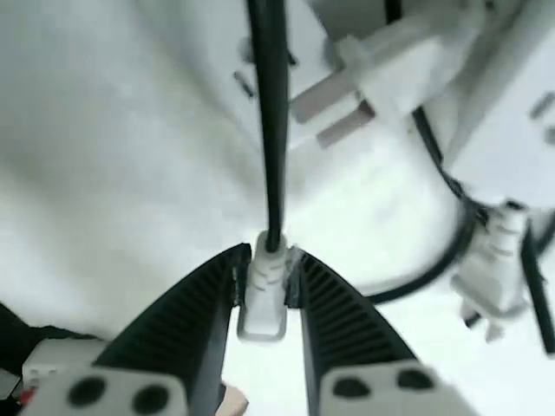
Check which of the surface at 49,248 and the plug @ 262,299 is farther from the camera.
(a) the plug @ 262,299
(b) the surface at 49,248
b
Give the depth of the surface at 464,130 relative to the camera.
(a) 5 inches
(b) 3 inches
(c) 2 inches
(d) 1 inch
b
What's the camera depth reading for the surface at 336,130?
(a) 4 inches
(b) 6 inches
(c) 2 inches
a
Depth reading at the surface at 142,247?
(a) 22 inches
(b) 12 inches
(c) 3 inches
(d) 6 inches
d
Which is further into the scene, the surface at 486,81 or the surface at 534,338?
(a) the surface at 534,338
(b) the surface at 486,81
a
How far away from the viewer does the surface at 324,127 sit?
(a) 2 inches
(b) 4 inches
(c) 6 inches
b
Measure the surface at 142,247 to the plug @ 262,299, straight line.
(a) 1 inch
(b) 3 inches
b
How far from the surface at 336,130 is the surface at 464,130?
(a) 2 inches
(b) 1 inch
b
